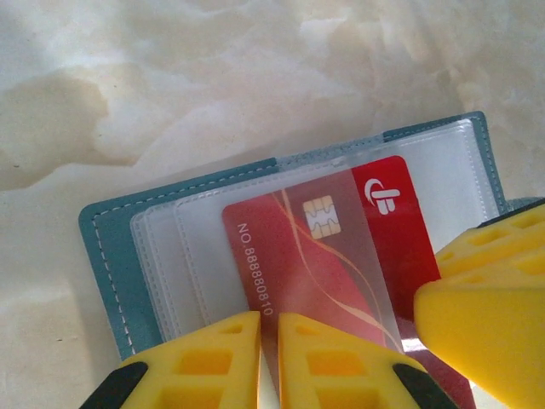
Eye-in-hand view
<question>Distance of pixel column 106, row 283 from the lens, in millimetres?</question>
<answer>90mm</answer>
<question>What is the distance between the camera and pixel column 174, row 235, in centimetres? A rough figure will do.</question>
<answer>9cm</answer>
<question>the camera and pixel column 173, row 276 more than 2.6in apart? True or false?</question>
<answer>true</answer>
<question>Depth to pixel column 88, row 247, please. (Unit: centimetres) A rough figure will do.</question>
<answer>9cm</answer>
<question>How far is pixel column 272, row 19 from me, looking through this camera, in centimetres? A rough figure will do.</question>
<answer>11cm</answer>
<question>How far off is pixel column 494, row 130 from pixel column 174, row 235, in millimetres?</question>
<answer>153mm</answer>
